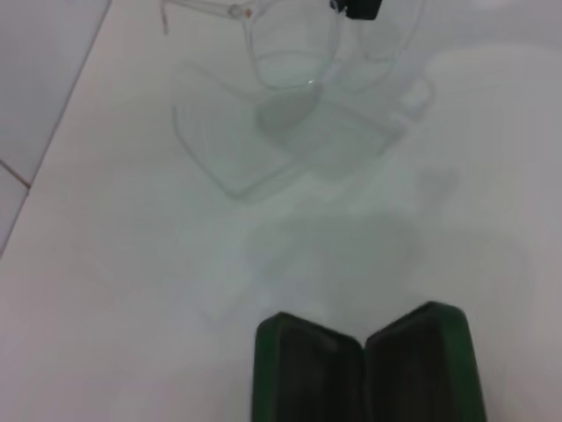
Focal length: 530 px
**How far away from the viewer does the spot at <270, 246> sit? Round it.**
14 in or so.

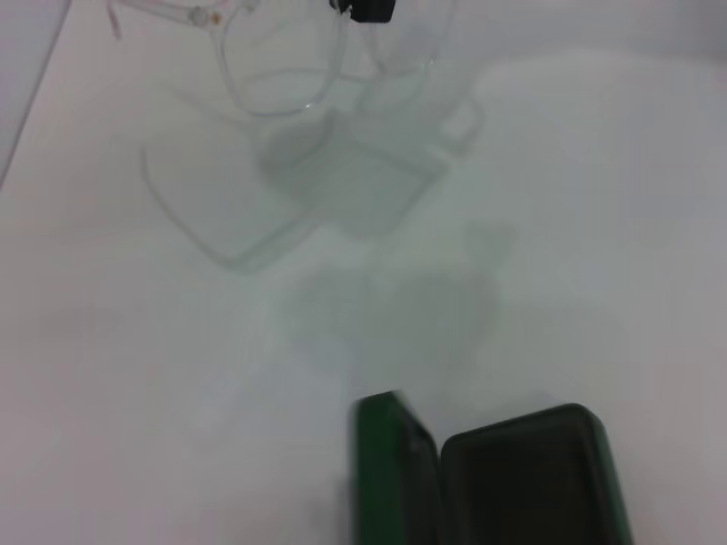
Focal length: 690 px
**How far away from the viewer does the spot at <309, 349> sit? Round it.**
13 in or so.

